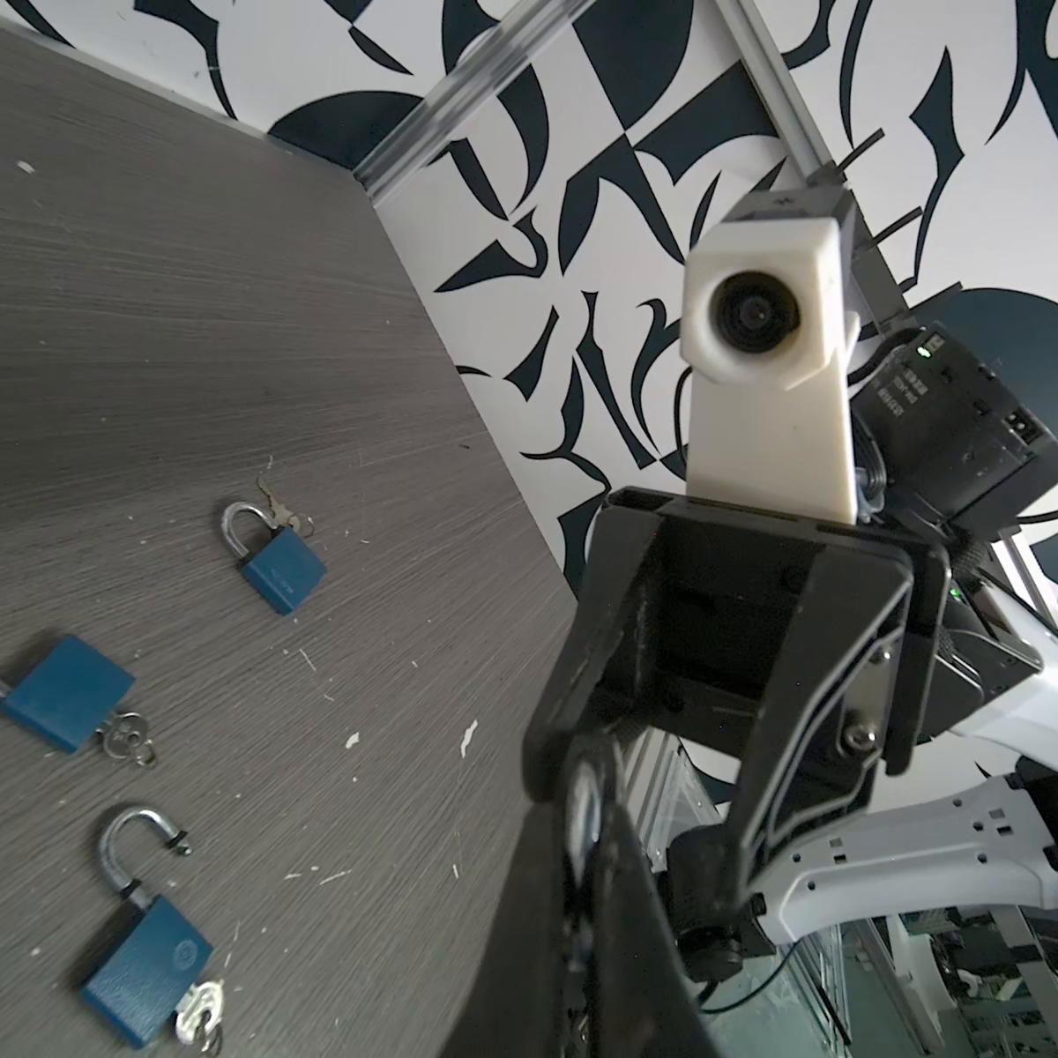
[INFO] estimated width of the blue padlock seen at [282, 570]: 0.04 metres
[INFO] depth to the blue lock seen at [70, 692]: 0.26 metres
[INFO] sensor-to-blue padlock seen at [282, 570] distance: 0.38 metres
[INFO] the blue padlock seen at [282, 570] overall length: 0.07 metres
